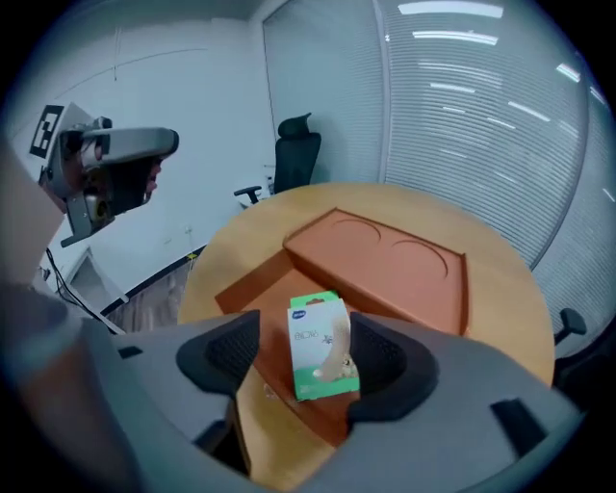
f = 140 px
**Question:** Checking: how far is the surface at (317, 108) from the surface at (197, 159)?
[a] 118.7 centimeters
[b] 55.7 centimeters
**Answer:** [a] 118.7 centimeters

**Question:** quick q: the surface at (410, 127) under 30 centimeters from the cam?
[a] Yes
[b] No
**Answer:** [b] No

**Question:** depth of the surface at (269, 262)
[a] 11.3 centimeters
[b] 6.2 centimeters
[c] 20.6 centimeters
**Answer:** [c] 20.6 centimeters

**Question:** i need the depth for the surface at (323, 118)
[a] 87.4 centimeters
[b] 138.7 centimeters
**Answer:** [a] 87.4 centimeters

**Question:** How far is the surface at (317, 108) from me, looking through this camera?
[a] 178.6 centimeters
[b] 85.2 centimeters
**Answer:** [b] 85.2 centimeters

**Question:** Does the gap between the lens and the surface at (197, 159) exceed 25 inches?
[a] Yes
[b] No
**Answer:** [a] Yes

